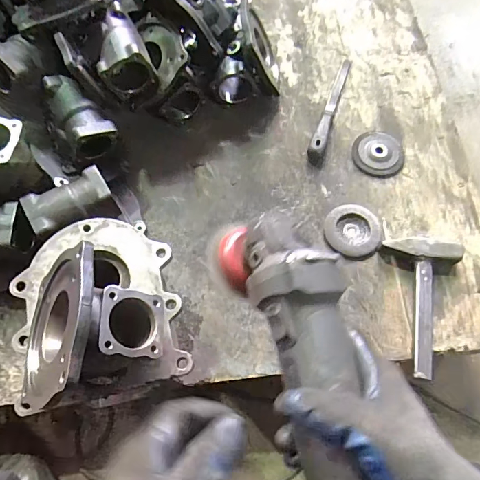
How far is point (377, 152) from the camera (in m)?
0.771
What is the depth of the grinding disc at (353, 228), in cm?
72.2
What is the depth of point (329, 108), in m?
0.805
